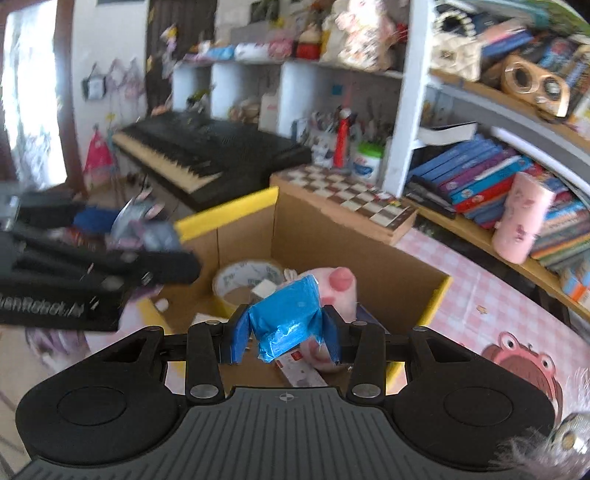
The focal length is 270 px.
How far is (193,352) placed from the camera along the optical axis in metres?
0.074

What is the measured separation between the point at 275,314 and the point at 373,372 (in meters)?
0.067

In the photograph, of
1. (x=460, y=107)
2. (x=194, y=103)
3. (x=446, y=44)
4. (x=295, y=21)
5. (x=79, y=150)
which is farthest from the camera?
(x=79, y=150)

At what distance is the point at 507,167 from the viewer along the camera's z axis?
400mm

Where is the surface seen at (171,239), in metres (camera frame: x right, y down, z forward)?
(-0.059, -0.003, 0.135)

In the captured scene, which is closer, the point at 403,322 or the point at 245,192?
the point at 403,322

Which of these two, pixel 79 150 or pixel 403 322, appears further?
pixel 79 150

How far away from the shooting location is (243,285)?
1.136ft

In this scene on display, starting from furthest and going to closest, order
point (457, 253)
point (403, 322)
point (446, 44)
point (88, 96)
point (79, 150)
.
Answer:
point (79, 150) > point (88, 96) > point (457, 253) > point (446, 44) > point (403, 322)

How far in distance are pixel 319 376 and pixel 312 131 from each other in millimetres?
730

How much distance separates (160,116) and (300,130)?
70.2cm

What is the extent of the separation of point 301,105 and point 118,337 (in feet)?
2.607

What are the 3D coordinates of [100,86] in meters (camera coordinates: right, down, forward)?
(-1.487, -1.284, 1.574)

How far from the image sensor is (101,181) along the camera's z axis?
200.9 cm

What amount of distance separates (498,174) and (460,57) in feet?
0.805

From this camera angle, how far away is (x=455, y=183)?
0.499 m

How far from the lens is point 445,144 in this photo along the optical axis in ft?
1.633

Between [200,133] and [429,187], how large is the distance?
0.707 meters

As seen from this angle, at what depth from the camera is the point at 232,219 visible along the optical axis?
1.008ft

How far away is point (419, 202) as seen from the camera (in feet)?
1.749

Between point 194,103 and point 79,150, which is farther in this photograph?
point 79,150

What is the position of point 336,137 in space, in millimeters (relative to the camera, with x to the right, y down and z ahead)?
(150, -315, 752)

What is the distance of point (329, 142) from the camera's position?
2.485 ft
